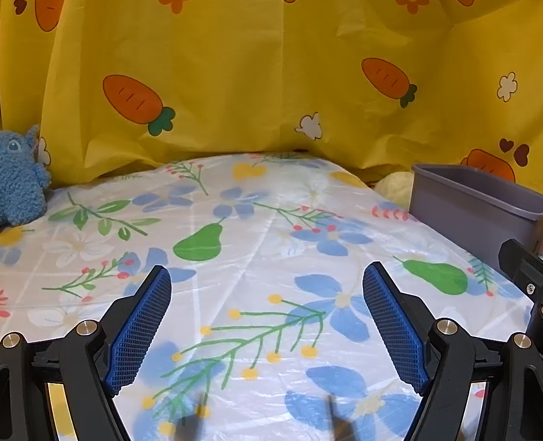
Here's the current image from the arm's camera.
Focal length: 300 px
farther from viewpoint pixel (36, 179) vs pixel (463, 343) - Pixel (36, 179)
pixel (413, 242) camera depth - 36.1cm
pixel (413, 242)–pixel (21, 128) distance - 71.2cm
